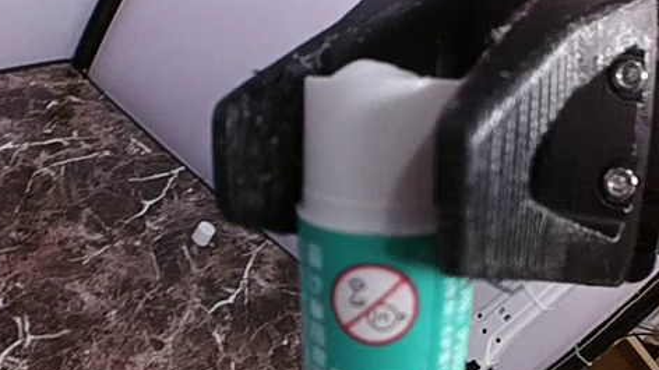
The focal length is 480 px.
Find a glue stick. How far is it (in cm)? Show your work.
Pixel: (384, 316)
Endpoints: (302, 304), (470, 298)
Size in the image = sqrt((470 - 302)^2 + (304 - 298)^2) = 168 px
Actual size: about 2.0 cm
Depth = focal length * actual size / size in the image = 480 * 2.0 / 168 = 5.7 cm
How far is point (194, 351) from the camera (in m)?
0.472
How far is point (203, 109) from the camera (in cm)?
74.2
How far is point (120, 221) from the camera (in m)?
0.531
